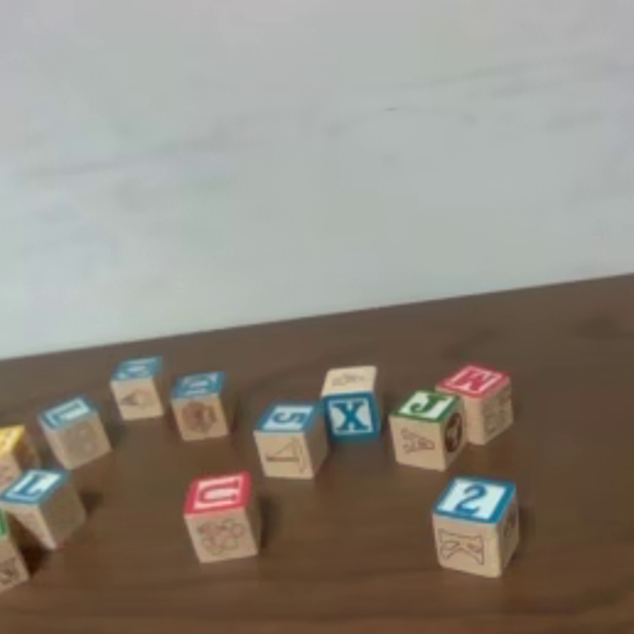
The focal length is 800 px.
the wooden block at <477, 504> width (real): 1.4 inches
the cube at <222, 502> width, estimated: 1.3 inches
